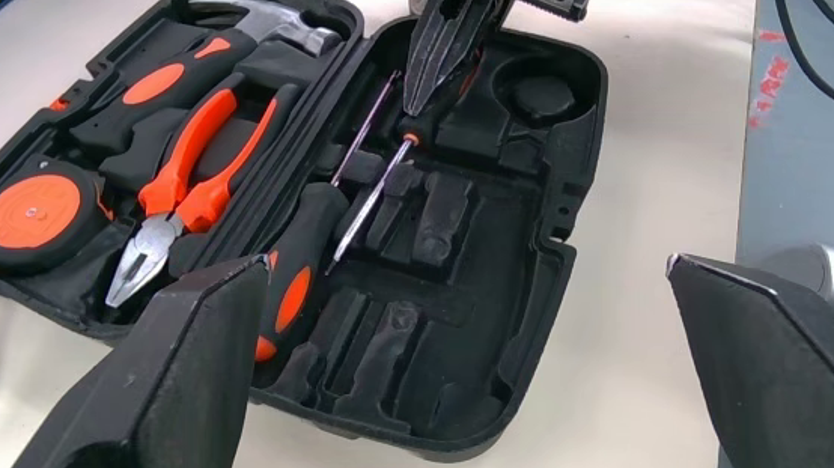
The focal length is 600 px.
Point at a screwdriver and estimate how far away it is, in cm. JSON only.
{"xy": [294, 258], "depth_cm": 25.9}
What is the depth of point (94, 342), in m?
0.274
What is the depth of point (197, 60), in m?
0.336
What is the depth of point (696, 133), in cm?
33.3
